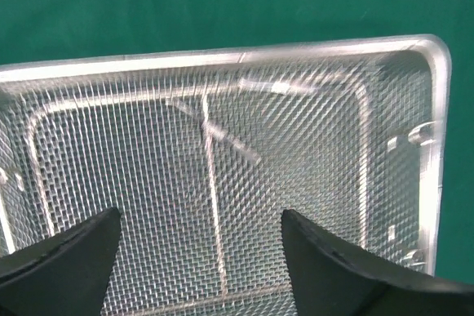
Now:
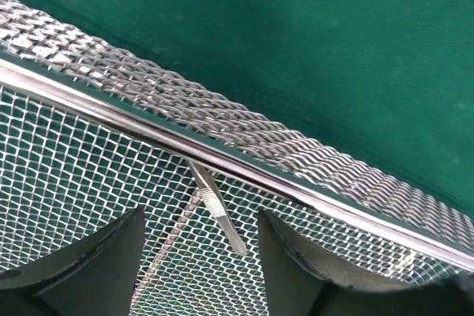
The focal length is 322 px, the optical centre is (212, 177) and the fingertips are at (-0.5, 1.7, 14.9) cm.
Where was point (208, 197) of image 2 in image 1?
[209, 127]
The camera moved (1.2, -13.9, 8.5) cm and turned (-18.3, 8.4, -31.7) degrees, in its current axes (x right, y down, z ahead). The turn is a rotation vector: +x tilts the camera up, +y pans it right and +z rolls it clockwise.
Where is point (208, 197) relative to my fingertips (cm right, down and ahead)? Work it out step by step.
Match in image 1: (209, 127)
Lens distortion: small
With the camera's turn undone = (209, 127) rotated by (18.3, -8.4, 31.7) degrees = (221, 10)
Shift in y = 10 - 197 = -187 px
Pixels from centre = 10 - 177 = -167 px
Depth = (focal length · move down - pixels from centre · move ahead) / shift = (322 · (-13.9) - (-167) · 8.5) / (-187) = (-4475.8 - (-1419.5)) / (-187) = -3056.3 / (-187) = 16.3 cm
Right of the camera = (x - centre x) · depth / focal length = (208 - 212) · 16.3 / 322 = -0.2 cm
Down from the camera = (y - centre y) · depth / focal length = (197 - 177) · 16.3 / 322 = 1.0 cm
From the fingertips = (right, down, depth) - fingertips = (-0.2, 1.0, 16.3) - (-0.5, 1.7, 14.9) = (0.3, -0.7, 1.4) cm
Between the fingers? maybe
